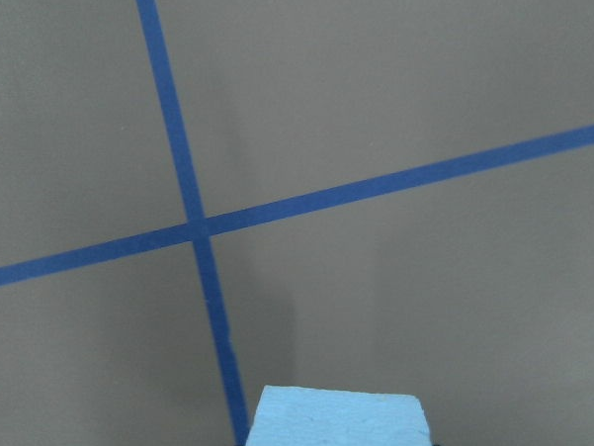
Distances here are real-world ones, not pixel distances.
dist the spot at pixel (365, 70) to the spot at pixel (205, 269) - 5.5 in
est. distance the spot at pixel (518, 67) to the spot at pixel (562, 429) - 7.7 in
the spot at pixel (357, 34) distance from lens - 9.7 in
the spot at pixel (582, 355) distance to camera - 9.7 in
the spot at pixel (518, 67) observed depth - 9.6 in
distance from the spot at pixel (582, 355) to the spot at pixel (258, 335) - 6.9 in
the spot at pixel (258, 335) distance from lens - 9.9 in
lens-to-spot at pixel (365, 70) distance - 9.7 in
